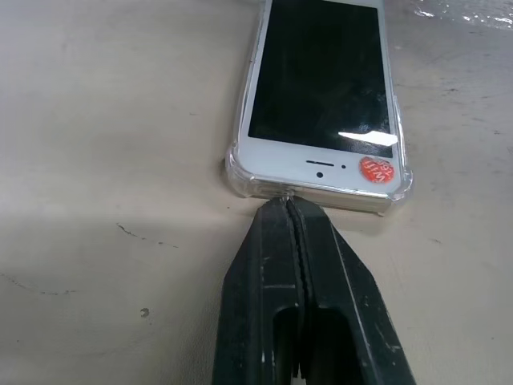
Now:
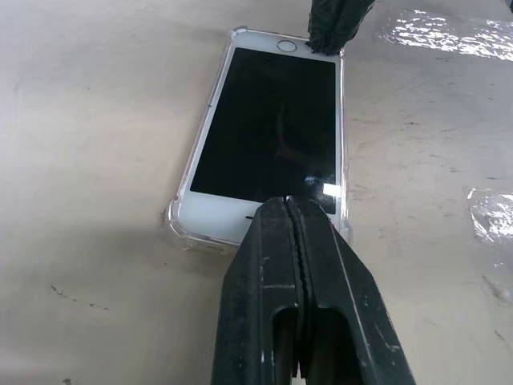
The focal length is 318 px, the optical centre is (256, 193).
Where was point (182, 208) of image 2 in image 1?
[241, 153]
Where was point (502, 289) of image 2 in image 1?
out of view
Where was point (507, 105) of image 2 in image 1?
out of view
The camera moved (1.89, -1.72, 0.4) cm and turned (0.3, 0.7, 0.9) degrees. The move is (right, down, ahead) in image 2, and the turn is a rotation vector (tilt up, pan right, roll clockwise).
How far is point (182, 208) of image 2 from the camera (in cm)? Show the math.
Same point in image 1: (241, 153)
Lens distortion: small
Corrected for the turn = (241, 153) rotated by (-0.3, -0.7, -0.9) degrees = (237, 155)
Shift in x = 237 - 182 = 55 px
Pixels from centre = 237 - 256 = -19 px
Depth = (focal length * move right - pixels from centre * move ahead) / shift = (318 * 1.89 - (-19) * 0.4) / 55 = (601.02 - (-7.6)) / 55 = 608.62 / 55 = 11.1 cm
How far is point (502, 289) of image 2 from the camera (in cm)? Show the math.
Same point in image 1: out of view, so can't triangulate
Depth ~ 10.5 cm
